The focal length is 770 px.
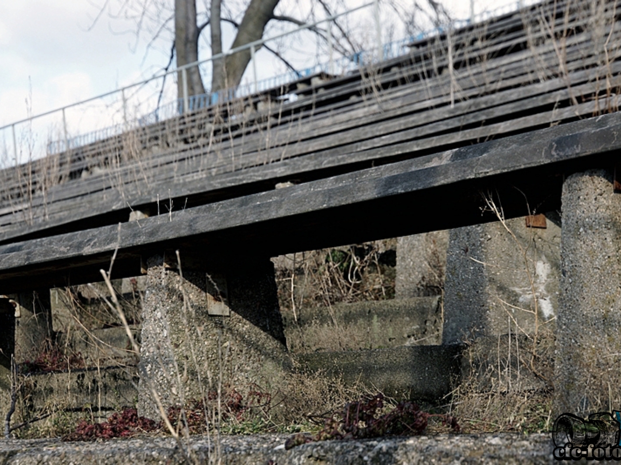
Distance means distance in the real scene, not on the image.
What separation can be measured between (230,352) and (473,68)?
5.28 m

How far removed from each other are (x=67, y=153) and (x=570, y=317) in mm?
10340

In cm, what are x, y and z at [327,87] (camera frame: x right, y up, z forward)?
(24, 207, 1094)

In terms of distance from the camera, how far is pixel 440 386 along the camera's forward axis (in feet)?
15.4

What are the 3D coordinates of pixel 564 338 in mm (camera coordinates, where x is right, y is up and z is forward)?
(1031, -432, 3104)

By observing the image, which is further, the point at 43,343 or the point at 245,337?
the point at 43,343

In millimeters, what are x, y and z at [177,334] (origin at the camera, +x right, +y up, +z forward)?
(-716, -548, 4138)

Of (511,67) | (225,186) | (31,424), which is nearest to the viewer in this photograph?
(31,424)

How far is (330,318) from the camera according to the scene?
6.30 metres

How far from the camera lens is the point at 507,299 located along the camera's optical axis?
5592 mm

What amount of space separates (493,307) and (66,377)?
317 cm

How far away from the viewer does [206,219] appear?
3842 mm

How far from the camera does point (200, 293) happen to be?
429 centimetres

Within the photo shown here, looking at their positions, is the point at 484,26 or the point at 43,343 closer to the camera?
the point at 43,343

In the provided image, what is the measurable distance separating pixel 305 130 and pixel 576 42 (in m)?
3.03

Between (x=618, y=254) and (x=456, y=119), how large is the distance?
3.92m

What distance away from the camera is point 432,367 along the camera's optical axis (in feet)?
15.5

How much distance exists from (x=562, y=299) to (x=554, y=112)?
3.01 meters

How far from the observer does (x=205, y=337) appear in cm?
426

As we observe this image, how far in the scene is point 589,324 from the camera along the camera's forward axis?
9.88ft

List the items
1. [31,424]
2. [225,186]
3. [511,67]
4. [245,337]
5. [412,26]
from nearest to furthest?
[245,337] < [31,424] < [225,186] < [511,67] < [412,26]

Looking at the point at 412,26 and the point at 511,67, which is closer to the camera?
the point at 511,67

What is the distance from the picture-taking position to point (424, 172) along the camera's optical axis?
3.25 m
